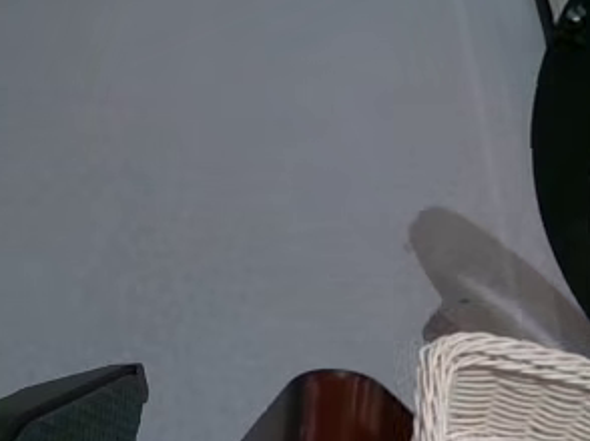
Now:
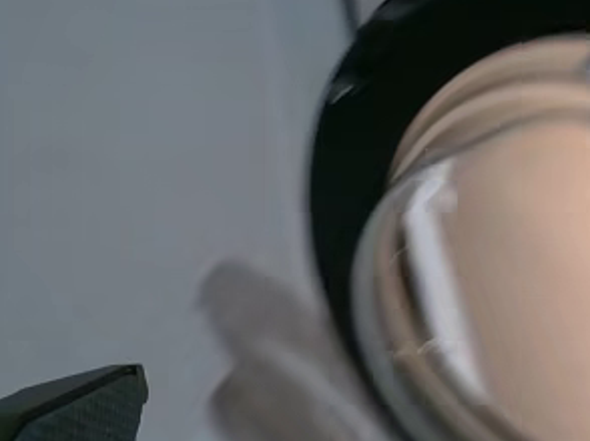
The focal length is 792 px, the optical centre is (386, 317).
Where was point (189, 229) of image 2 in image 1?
[395, 180]
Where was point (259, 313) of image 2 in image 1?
[462, 255]
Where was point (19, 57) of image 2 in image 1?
[242, 33]
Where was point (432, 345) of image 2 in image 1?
out of view
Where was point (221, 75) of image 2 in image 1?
[416, 41]
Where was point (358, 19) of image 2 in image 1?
out of view
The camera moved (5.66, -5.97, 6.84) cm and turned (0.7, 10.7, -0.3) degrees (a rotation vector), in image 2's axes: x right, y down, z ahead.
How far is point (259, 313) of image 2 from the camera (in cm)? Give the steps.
Match in image 1: (462, 255)
Lens distortion: small
Corrected for the turn = (462, 255) rotated by (-0.7, -10.7, 0.3) degrees = (314, 265)
Parallax in x = 314 - 259 = 55 px
Pixels from centre = 314 - 386 = -72 px
Depth = (focal length · move right - pixels from centre · move ahead) / parallax = (792 · 5.66 - (-72) · 6.84) / 55 = (4482.72 - (-492.48)) / 55 = 4975.2 / 55 = 90.5 cm
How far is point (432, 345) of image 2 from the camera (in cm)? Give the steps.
Match in image 1: out of view, so can't triangulate
Depth ≈ 45.5 cm
